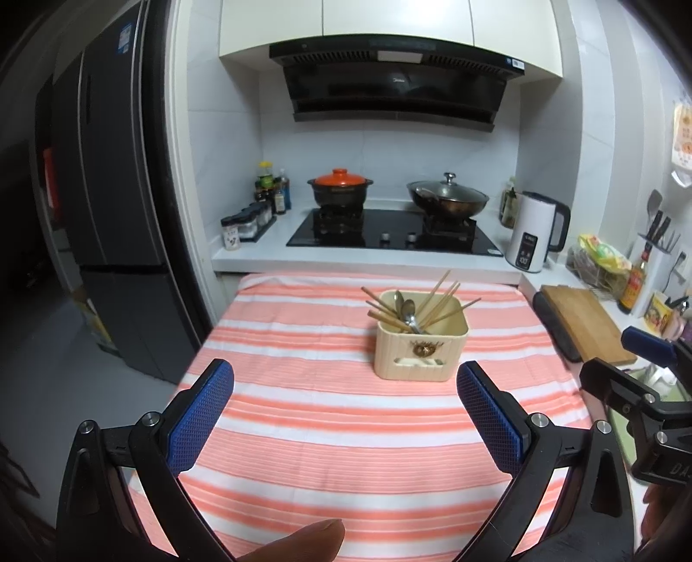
What's the z-distance of the cream holder located at (421,342) from the camera? Give it in cm. Just the number.
Answer:
42.7
How much distance lies between the point at (413,228) and the point at (313,379), point to point? Give it in cm. Just the number.
Answer:
74.0
Work out how far the point at (150,250) is from the camera's viewpoint. Give it in cm. Just the number.
Answer:
77.6
Now determine: the striped cloth located at (346,432) or the point at (148,222), which is farther from the camera?
Answer:
point at (148,222)
How far off is the point at (249,496) from whoever took this picture? Give it in cm. Just the number.
Answer:
29.1
Does the point at (313,379) fall at a range of less than 36 cm from the camera? Return a boolean.
Answer:
false
